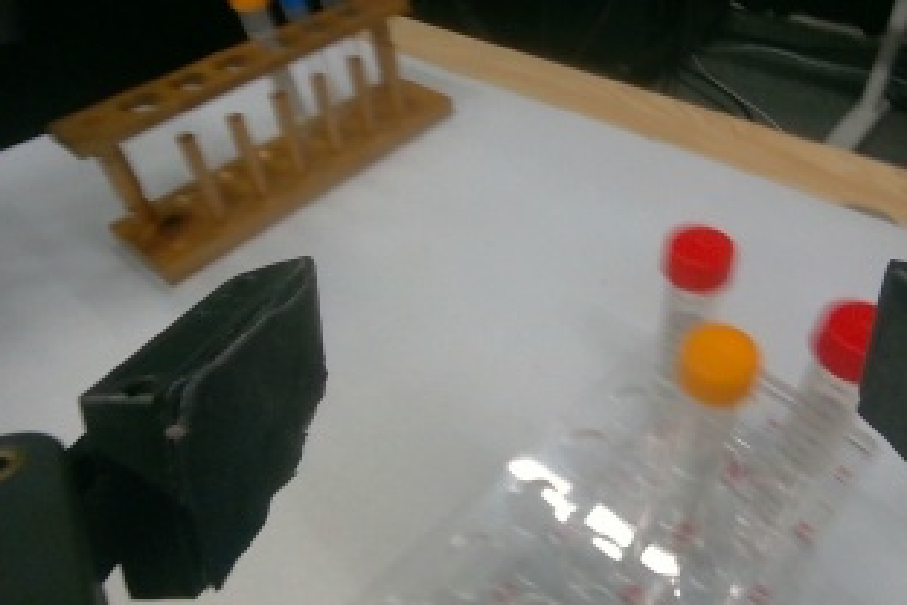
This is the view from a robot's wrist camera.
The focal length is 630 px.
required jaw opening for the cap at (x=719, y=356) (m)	0.019
